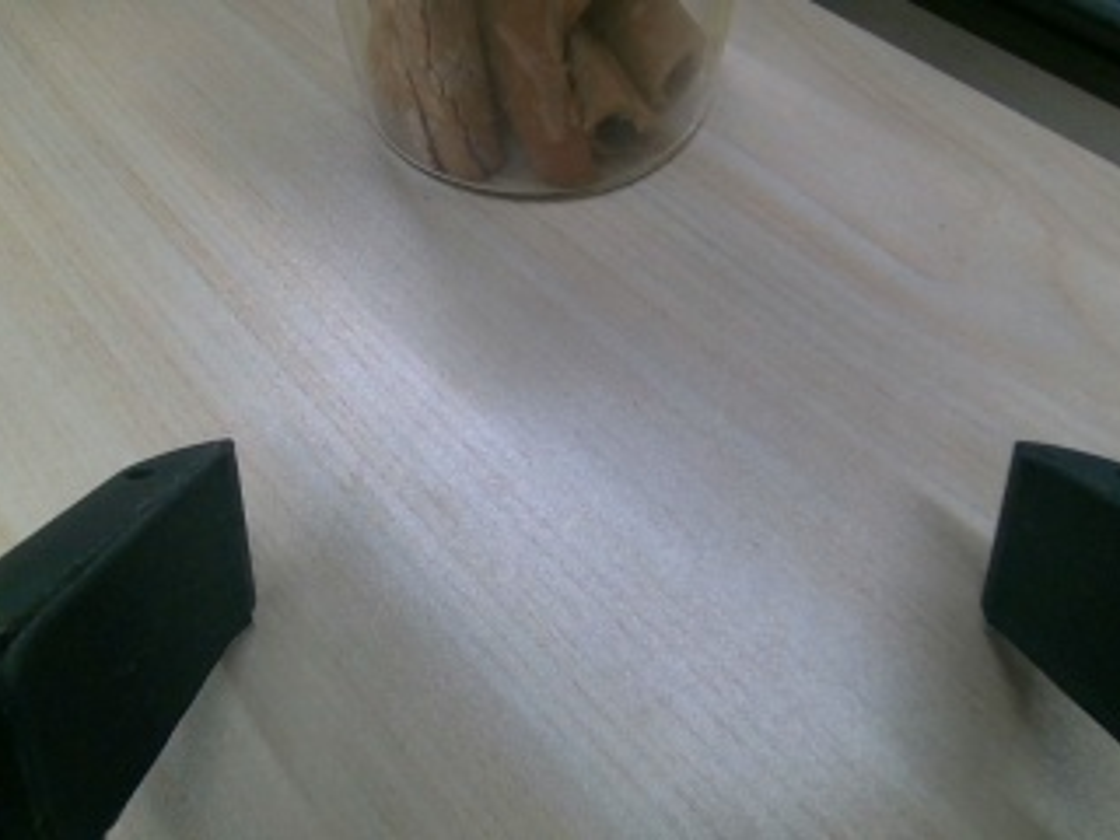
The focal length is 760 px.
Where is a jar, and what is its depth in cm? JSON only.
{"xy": [537, 96], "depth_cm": 11.1}
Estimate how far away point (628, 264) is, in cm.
12.1
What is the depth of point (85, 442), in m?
0.107
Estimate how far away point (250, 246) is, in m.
0.123
